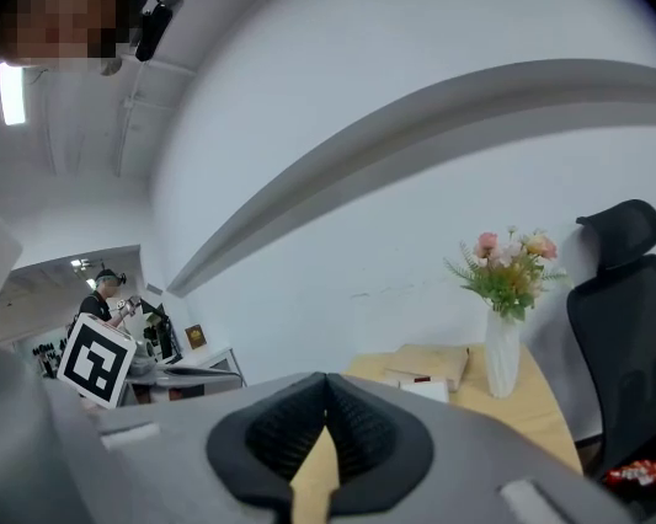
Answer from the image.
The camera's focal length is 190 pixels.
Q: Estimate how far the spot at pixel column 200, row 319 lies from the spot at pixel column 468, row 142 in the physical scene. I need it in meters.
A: 2.420
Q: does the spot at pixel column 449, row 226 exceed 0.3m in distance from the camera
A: yep
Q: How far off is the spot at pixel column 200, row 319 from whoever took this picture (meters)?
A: 1.713
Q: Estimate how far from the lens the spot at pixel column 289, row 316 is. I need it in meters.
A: 0.942
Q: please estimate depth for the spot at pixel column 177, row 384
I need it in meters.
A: 0.135
